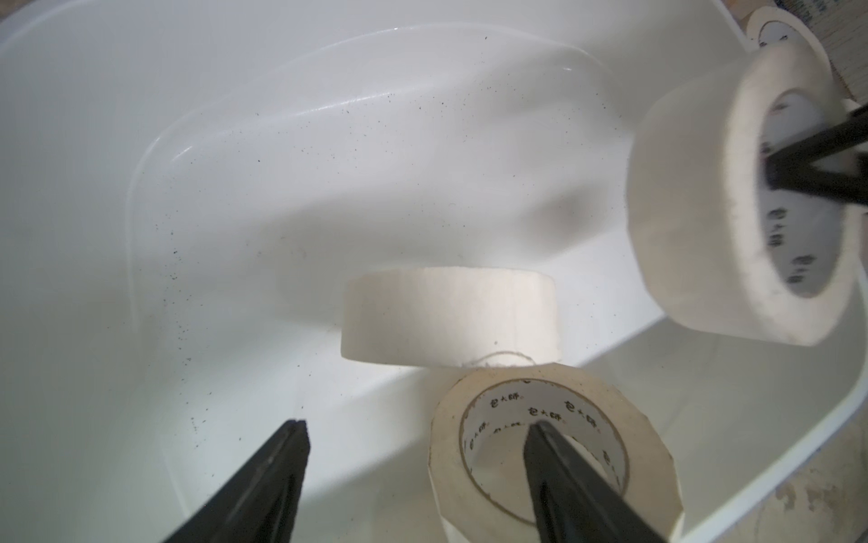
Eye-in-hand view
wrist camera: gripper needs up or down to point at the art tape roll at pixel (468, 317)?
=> Up
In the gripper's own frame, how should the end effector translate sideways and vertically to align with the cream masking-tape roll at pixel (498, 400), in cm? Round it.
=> 5cm to the right / 7cm down
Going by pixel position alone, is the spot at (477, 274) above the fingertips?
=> Yes
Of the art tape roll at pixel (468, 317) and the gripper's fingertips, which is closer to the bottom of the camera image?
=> The gripper's fingertips
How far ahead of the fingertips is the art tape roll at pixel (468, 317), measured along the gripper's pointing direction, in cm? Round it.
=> 3cm
